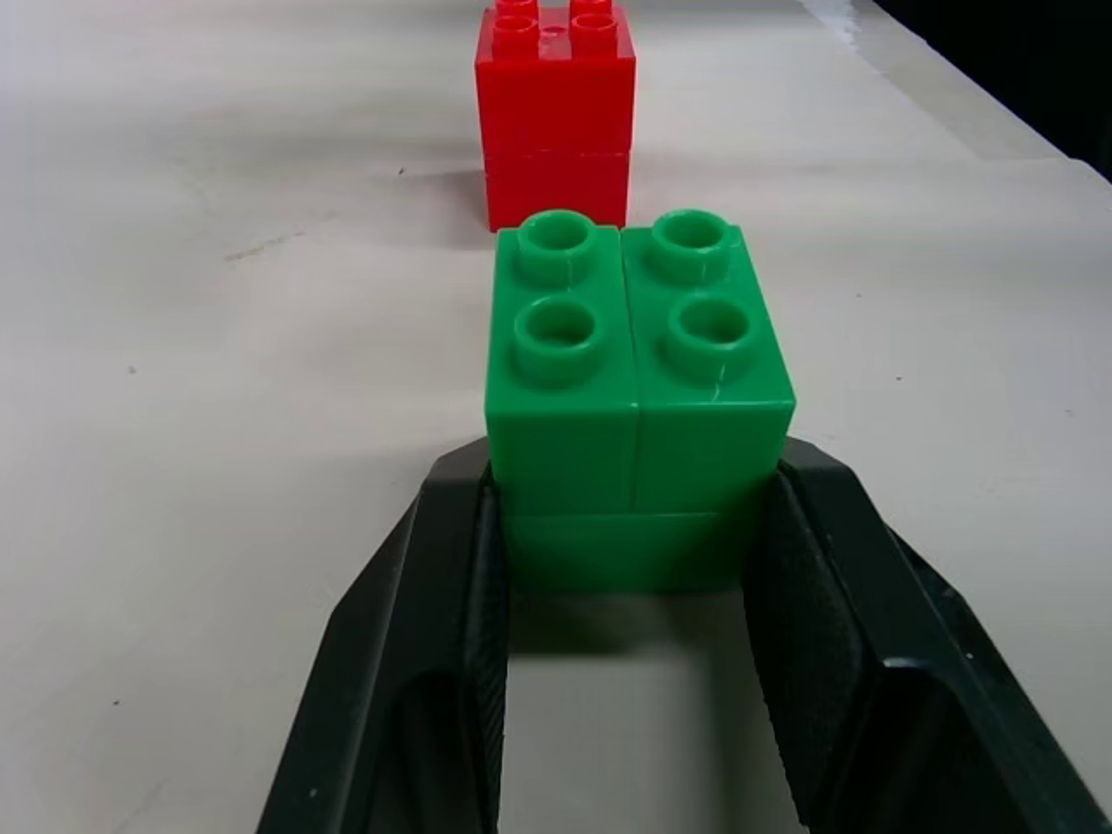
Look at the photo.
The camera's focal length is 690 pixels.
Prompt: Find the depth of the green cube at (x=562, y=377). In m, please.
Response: 0.073 meters

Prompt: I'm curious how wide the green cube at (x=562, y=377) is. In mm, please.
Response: 16 millimeters

